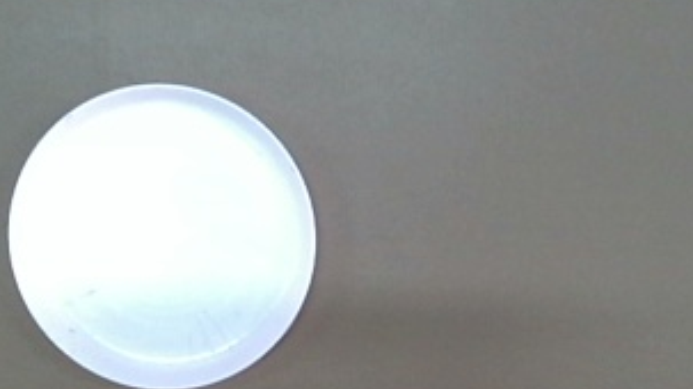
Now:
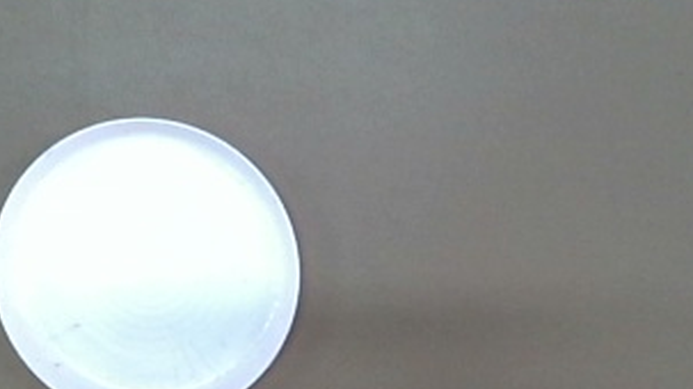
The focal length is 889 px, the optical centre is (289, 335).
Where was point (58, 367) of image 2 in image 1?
[72, 332]
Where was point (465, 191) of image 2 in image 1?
[482, 165]
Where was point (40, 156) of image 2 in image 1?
[59, 120]
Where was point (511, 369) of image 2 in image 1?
[523, 344]
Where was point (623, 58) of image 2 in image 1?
[643, 35]
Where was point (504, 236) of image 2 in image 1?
[520, 211]
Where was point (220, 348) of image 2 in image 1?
[234, 318]
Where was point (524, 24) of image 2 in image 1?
out of view
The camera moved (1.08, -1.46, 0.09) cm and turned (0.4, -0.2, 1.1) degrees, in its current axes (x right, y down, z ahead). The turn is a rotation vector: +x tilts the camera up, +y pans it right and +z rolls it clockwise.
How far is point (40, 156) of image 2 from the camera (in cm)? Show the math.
Same point in image 1: (59, 120)
Lens distortion: small
Without the rotation = (59, 120) rotated by (-0.4, 0.2, -1.1) degrees = (59, 131)
Parallax in y = 131 - 156 = -25 px
Pixels from centre = 131 - 335 = -204 px
Depth = (focal length * move down - pixels from centre * move ahead) / parallax = (889 * (-1.46) - (-204) * 0.09) / (-25) = (-1297.94 - (-18.36)) / (-25) = -1279.58 / (-25) = 51.2 cm
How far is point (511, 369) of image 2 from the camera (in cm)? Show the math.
Same point in image 1: (523, 344)
Lens distortion: small
Without the rotation = (523, 344) rotated by (-0.4, 0.2, -1.1) degrees = (527, 346)
Parallax in y = 346 - 369 = -23 px
Pixels from centre = 346 - 335 = 11 px
Depth = (focal length * move down - pixels from centre * move ahead) / parallax = (889 * (-1.46) - 11 * 0.09) / (-23) = (-1297.94 - 0.99) / (-23) = -1298.93 / (-23) = 56.5 cm
